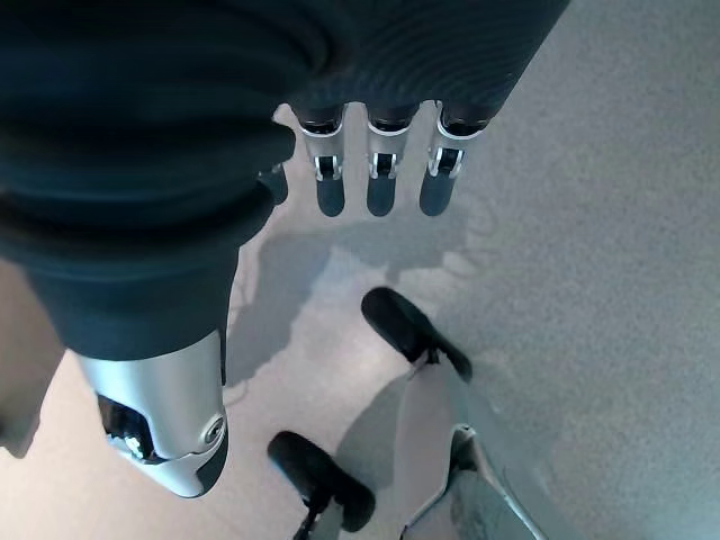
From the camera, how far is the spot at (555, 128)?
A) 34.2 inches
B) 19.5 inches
B
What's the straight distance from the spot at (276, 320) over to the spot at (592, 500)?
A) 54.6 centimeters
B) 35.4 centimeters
A
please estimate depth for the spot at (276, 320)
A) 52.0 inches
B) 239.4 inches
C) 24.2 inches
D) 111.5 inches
C
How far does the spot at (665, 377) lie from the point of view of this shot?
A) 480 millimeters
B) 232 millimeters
A
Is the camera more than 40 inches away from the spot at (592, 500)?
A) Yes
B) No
B
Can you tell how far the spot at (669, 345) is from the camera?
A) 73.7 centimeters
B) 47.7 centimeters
B
